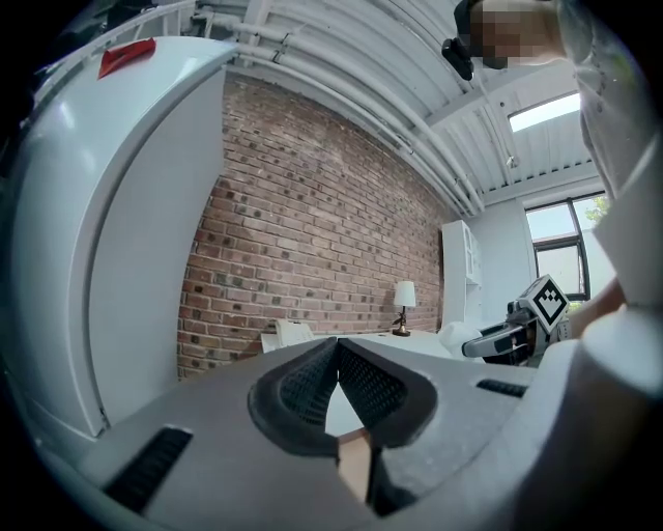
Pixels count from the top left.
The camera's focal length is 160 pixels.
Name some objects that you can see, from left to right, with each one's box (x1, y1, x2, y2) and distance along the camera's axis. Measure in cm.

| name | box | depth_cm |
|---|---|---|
| table lamp | [393, 281, 416, 337] | 99.8 |
| white cabinet | [442, 221, 482, 327] | 133.2 |

